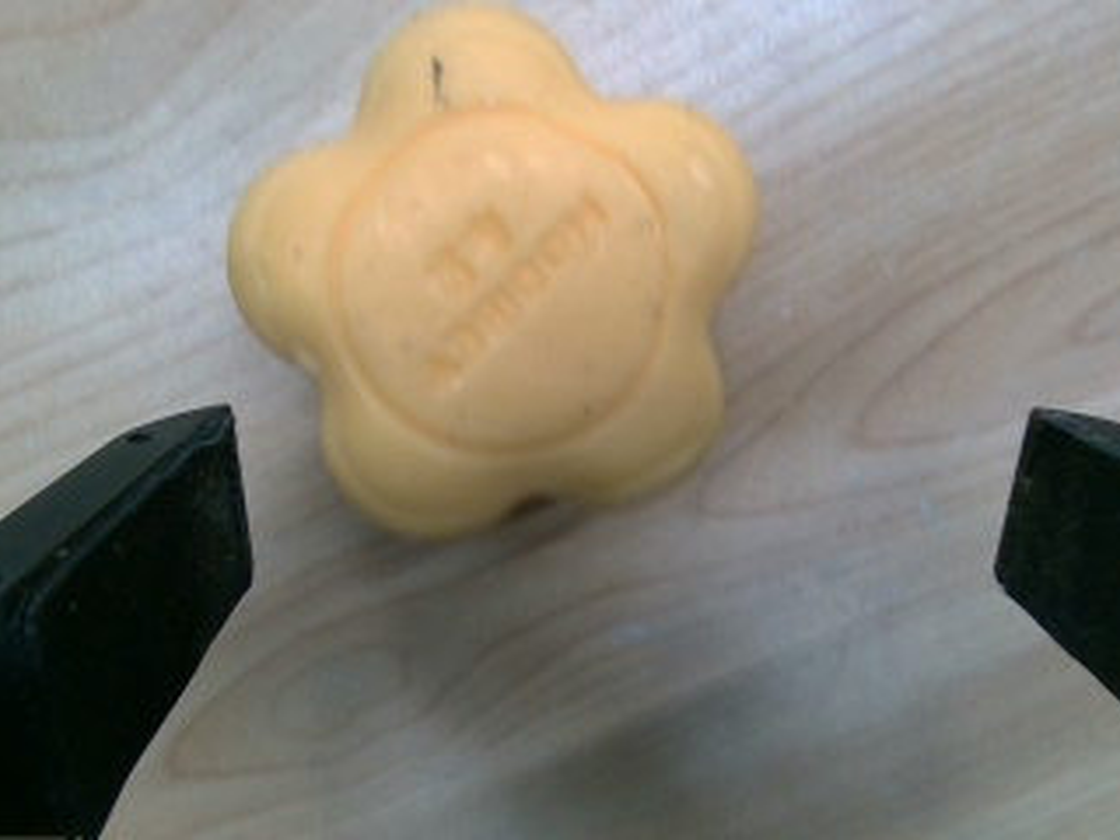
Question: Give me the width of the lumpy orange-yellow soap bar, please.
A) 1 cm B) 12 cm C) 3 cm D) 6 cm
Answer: D

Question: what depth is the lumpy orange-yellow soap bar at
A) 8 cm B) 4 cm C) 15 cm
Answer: A

